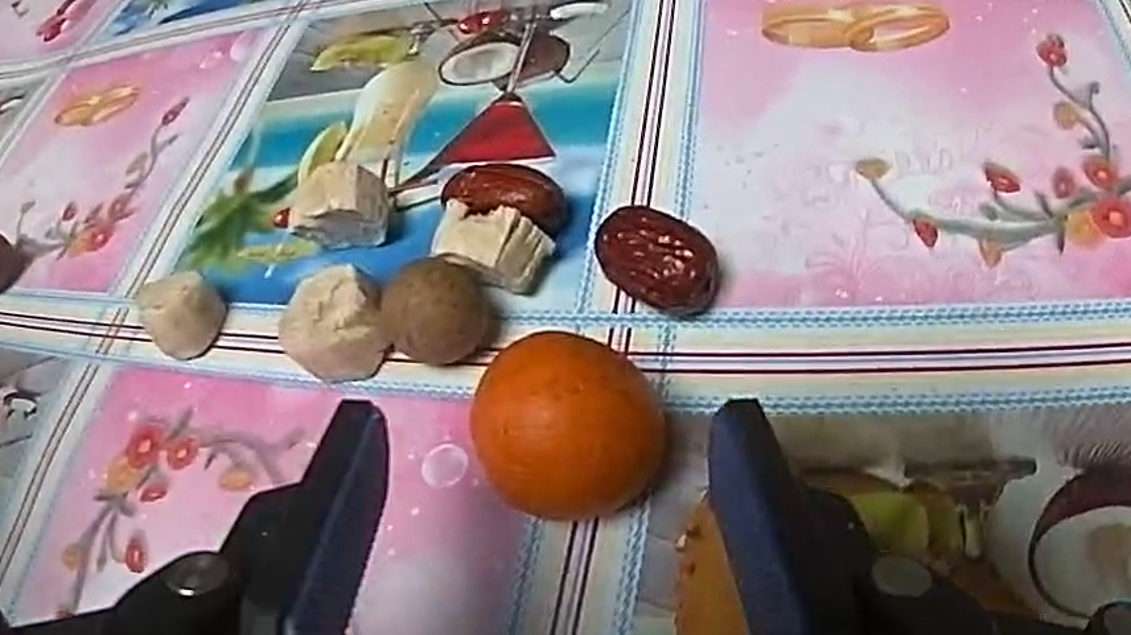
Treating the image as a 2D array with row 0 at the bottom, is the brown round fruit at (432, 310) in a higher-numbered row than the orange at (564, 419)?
Yes.
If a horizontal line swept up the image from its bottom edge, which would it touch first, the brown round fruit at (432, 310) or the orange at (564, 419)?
The orange.
